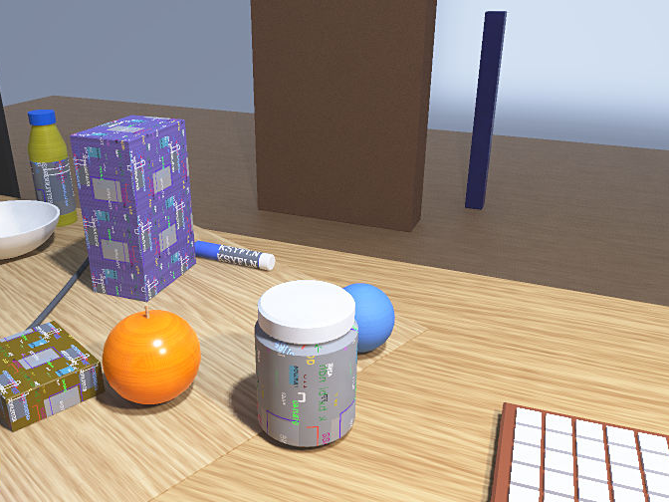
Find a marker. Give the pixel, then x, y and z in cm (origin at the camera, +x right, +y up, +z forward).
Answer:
(234, 255), at (-10.8, -0.5, 67.5)

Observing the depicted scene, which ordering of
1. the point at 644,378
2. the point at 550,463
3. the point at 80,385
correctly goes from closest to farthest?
the point at 550,463, the point at 80,385, the point at 644,378

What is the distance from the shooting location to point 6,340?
1.588ft

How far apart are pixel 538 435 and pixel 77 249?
0.535 meters

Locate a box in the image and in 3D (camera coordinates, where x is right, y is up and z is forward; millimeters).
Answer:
(39, 375), at (-210, -88, 443)

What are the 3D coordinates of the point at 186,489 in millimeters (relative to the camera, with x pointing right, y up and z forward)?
(-91, -147, 386)

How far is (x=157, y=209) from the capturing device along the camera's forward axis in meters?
0.597

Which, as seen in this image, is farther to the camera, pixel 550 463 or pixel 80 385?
pixel 80 385

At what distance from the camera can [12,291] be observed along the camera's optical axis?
618 mm

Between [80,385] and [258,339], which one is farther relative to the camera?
[80,385]

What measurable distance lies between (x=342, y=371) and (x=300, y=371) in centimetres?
2.9

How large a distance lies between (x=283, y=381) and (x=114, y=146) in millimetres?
278

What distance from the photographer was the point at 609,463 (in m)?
0.397

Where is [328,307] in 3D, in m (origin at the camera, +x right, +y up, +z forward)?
(-0.004, -0.036, 0.402)

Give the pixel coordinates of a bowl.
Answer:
(0,225)

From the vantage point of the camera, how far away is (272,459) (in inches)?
16.23

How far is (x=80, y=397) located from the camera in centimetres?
45.7

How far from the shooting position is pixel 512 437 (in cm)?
41.7

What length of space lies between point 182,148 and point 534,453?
0.422 meters

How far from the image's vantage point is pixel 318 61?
285.0 centimetres
